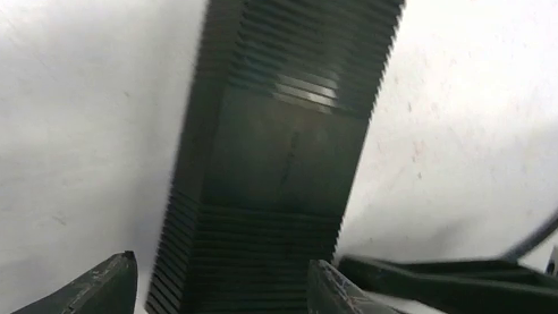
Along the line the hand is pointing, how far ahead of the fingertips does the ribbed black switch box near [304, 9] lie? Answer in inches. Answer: ~2.8 inches
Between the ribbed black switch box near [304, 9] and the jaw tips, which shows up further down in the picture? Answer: the jaw tips
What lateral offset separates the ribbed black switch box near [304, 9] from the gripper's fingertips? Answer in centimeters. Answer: 2.6 centimeters to the right
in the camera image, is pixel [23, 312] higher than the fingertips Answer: no
